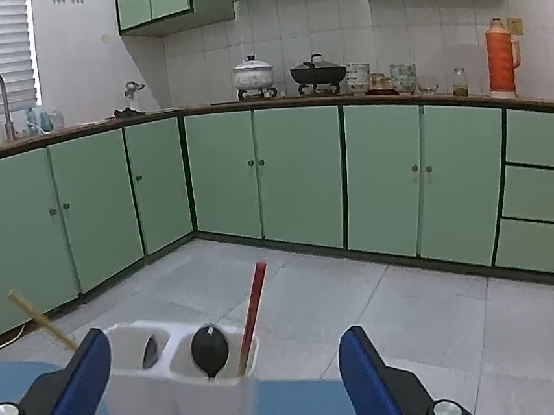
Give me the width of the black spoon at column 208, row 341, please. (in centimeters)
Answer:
3.9 cm wide.
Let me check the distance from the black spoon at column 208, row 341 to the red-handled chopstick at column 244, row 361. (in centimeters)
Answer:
The distance is about 7.7 cm.
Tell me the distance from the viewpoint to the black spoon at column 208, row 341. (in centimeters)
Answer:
Somewhere near 35.4 cm.
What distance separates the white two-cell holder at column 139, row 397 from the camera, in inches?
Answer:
It's about 12.6 in away.
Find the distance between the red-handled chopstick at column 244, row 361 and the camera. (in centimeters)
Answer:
Roughly 28.4 cm from the viewpoint.
